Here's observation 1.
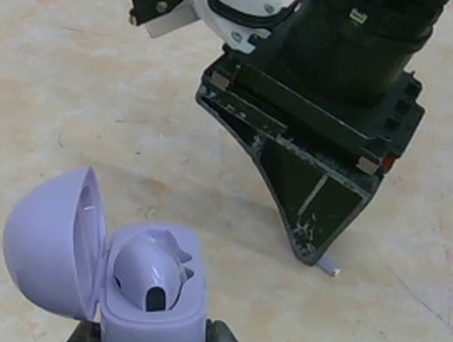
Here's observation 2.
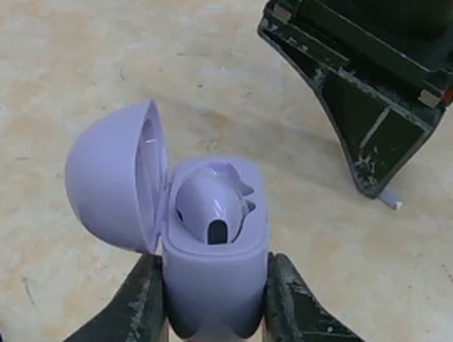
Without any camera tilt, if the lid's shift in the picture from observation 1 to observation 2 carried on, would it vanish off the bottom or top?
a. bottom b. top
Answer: b
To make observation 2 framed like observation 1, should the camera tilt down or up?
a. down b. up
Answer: b
